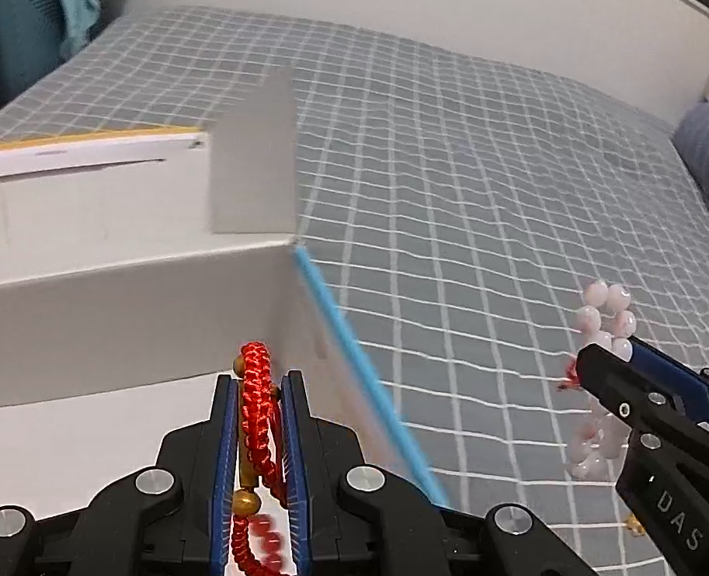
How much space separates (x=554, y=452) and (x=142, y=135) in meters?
0.486

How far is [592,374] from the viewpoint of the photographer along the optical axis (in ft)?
0.559

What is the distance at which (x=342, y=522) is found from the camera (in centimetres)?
7.2

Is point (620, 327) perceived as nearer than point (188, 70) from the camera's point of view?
Yes

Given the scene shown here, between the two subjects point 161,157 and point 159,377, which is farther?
point 161,157

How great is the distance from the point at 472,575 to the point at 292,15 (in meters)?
1.200

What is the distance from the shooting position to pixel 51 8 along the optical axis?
692mm

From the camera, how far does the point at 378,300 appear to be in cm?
44.5

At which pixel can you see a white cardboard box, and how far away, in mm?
(74, 312), 243 mm

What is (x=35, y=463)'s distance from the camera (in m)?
0.248

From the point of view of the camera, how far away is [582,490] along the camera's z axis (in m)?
0.330

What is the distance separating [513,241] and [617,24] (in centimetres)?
88.3

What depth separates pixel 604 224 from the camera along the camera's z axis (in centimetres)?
69.8

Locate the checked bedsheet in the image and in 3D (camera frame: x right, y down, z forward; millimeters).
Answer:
[494,196], at (207, -130, 667)

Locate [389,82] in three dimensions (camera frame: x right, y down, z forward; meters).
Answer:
(0.082, -0.404, 0.889)

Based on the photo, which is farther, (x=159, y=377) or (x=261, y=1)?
(x=261, y=1)

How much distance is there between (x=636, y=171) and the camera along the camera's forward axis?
2.959ft

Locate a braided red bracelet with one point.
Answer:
[258, 421]

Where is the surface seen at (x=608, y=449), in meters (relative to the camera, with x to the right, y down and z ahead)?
(0.103, 0.062, 0.162)

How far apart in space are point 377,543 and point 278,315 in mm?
267
